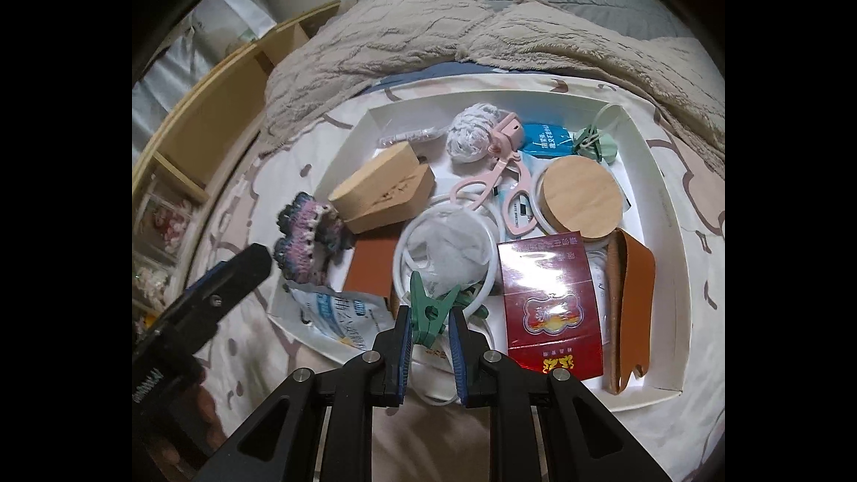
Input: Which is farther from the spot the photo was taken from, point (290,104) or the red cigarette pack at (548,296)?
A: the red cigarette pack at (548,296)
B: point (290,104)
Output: B
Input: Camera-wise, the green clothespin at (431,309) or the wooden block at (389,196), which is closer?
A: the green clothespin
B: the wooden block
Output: A
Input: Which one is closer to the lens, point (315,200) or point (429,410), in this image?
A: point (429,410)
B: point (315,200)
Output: A
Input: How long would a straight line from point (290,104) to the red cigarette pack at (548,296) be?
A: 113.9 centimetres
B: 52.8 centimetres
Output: B
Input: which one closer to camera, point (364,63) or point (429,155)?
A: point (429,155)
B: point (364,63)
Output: A
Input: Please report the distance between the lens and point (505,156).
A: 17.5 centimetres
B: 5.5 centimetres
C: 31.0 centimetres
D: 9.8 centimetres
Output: A
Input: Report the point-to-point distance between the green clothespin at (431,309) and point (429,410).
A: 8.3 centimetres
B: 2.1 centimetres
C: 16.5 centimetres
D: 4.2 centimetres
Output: A
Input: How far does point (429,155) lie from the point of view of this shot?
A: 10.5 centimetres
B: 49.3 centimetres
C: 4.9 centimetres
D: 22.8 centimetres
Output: D
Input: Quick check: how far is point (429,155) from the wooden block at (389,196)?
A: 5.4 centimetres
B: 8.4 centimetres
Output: B
